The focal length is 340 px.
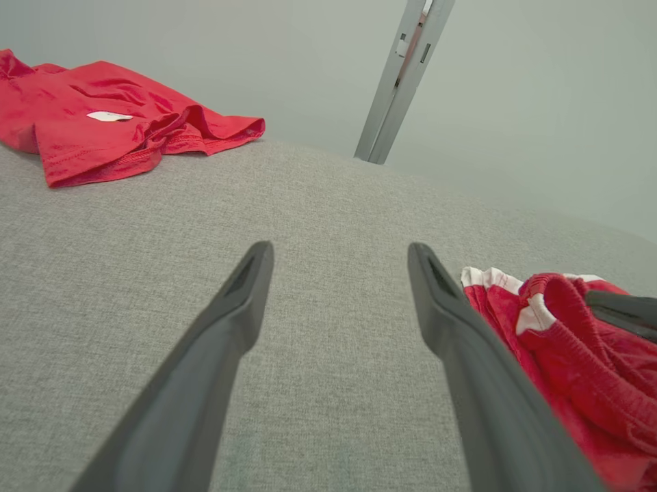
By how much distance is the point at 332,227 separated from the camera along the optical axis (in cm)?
29.4

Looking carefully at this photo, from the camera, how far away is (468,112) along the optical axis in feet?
2.29

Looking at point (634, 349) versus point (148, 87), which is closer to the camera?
point (634, 349)

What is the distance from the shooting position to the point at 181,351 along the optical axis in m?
0.07

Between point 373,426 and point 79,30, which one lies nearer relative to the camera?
point 373,426

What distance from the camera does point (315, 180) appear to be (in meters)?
0.35

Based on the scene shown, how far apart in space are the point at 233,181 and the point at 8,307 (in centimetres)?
18.4

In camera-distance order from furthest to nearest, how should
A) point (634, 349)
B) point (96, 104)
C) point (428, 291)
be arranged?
point (96, 104), point (634, 349), point (428, 291)

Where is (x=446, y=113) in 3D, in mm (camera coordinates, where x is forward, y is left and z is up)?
(698, -251, 284)

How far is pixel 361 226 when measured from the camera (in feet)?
1.01

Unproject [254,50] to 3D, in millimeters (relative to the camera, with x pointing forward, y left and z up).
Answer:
(610, 140, 370)

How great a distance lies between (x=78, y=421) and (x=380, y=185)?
0.34 m

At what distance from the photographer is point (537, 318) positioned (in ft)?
0.71

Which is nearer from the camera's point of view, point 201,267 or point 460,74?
point 201,267

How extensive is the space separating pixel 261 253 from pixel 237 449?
0.12m

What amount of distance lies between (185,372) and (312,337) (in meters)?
0.15

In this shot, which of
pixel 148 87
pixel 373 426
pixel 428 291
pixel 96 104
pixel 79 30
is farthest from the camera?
pixel 79 30

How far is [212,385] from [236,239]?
0.19 metres

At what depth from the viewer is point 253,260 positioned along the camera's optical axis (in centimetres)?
9.4

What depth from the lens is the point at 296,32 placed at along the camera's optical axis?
1.943ft

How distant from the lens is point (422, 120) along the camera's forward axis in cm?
70.7

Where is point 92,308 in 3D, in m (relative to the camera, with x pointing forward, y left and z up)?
(0.184, 0.132, -0.035)

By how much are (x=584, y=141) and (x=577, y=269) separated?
557 millimetres
